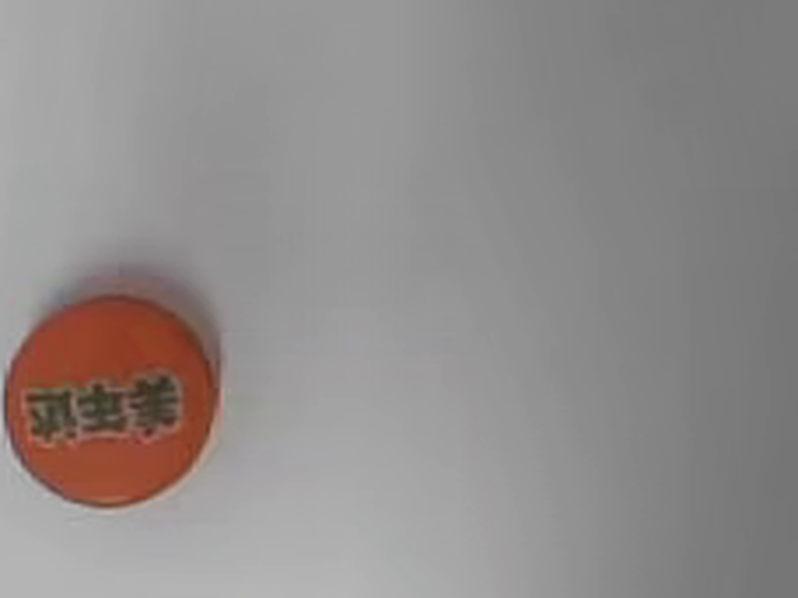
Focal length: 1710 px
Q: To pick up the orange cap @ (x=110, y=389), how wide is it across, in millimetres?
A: 29
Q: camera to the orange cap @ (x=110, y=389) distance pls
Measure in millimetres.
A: 234
